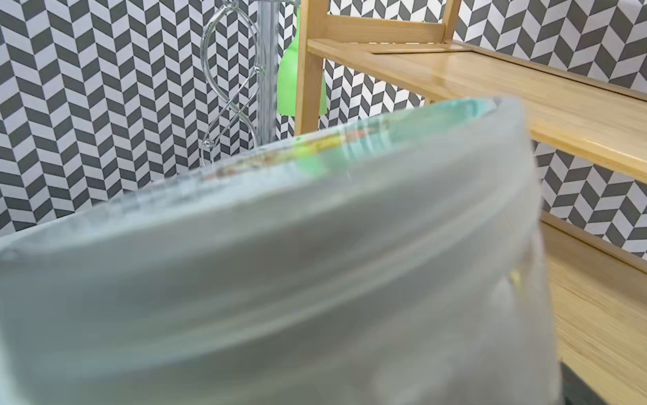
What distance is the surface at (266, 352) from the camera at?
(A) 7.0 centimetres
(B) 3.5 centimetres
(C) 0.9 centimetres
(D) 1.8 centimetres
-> (A)
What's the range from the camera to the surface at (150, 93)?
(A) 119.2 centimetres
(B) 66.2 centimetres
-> (B)
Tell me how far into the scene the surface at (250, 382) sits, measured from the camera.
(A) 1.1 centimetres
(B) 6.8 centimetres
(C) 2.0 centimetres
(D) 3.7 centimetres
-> (B)
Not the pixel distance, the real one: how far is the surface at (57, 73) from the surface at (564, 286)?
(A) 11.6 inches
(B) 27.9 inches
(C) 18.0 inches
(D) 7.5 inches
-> (B)
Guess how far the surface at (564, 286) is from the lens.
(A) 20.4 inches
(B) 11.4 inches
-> (B)
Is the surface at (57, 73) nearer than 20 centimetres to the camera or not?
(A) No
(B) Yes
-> (A)
